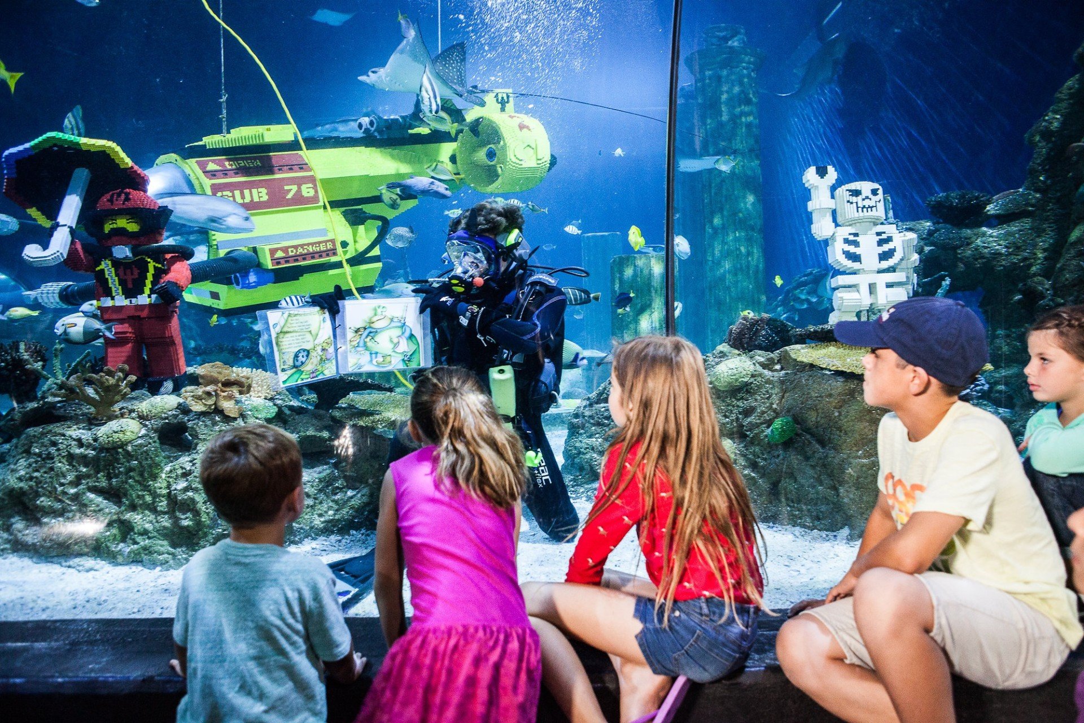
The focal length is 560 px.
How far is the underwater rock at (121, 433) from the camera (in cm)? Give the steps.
Edges: (95, 439), (141, 426)
Physical span ≈ 31.2 cm
Span in the image = √((141 - 95)² + (439 - 426)²) = 48 px
Depth = focal length · physical span / span in the image = 560 · 31.2 / 48 = 364.0 cm
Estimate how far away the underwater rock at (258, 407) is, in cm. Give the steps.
Edges: (241, 409), (277, 409)
Physical span ≈ 25.9 cm
Span in the image = 277 - 241 = 36 px
Depth = focal length · physical span / span in the image = 560 · 25.9 / 36 = 402.9 cm
